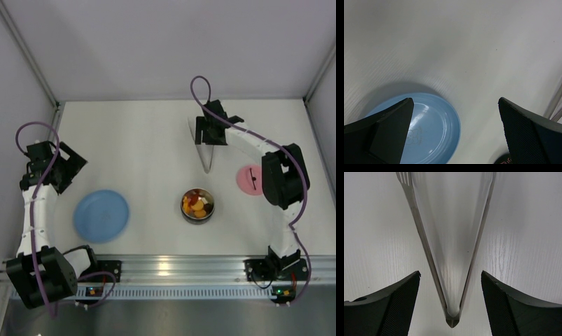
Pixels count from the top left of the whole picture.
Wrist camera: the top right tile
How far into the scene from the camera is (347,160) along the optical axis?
0.066 metres

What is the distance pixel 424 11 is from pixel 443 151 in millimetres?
283

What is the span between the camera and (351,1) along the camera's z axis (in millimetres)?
201

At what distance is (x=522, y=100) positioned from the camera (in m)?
0.420

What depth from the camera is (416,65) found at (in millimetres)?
262

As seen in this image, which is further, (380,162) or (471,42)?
(471,42)

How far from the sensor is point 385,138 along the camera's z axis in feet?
0.310

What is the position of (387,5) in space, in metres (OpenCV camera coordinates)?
(-0.098, -0.116, 0.220)

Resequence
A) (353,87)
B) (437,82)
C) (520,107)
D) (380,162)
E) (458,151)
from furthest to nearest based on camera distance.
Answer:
(458,151) > (437,82) > (353,87) > (520,107) > (380,162)

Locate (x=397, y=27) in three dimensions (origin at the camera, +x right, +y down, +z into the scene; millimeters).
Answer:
(-89, -86, 233)

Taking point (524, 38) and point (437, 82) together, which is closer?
point (437, 82)

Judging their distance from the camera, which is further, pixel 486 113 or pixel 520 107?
pixel 486 113

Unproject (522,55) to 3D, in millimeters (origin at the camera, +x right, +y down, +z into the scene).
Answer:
(178, -68, 374)

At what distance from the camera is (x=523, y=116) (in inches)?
3.67

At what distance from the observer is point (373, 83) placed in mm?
238

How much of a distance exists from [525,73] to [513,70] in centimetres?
4.7

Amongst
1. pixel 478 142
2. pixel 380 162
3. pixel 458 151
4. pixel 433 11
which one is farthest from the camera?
pixel 478 142

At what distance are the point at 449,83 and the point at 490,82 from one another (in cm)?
10.5

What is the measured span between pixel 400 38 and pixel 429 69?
72 mm

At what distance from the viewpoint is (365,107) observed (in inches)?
9.51

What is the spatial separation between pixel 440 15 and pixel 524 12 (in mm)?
211

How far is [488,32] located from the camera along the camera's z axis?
31.1cm

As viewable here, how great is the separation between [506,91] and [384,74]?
29.1 cm
